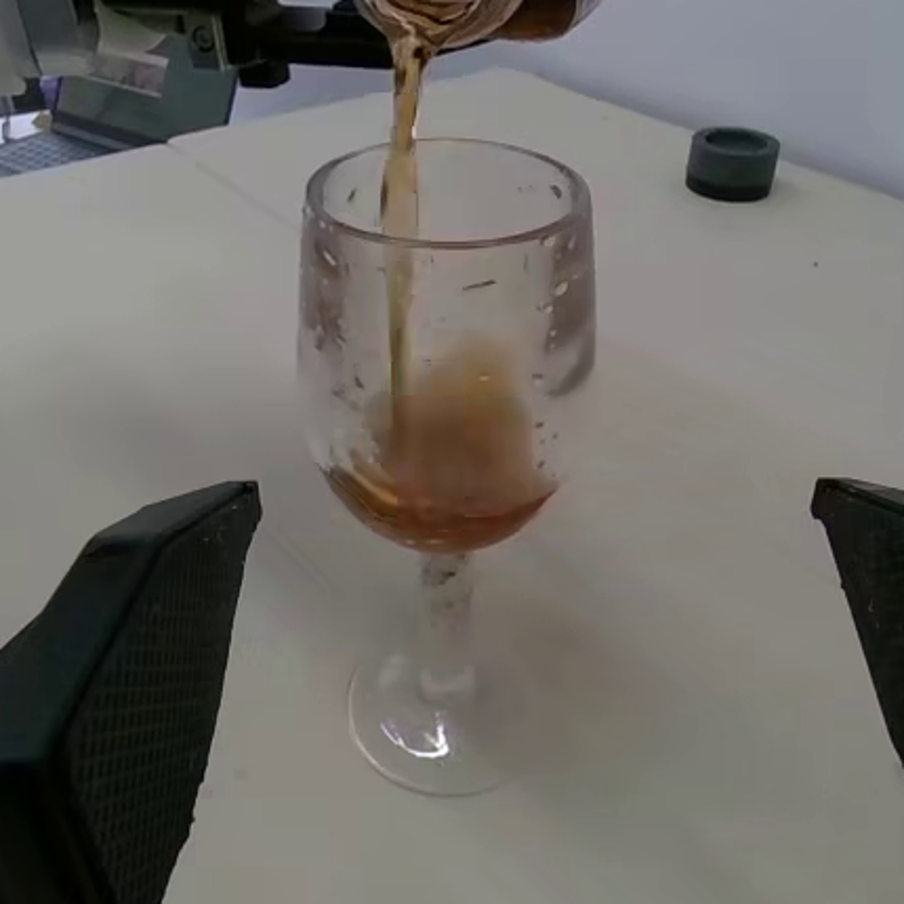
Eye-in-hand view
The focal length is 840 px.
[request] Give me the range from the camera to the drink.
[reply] It's roughly 18.8 cm from the lens.
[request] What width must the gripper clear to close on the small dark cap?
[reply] I'd say 6.5 cm.
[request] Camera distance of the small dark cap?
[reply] Close to 61.2 cm.
